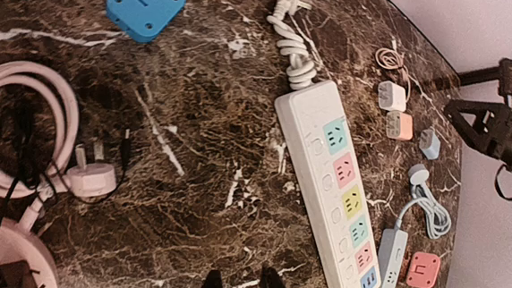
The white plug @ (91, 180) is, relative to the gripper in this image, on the left.
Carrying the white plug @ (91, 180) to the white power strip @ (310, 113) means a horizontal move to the right in the frame.
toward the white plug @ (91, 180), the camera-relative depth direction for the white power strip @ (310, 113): closer
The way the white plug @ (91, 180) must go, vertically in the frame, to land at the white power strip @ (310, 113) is up.
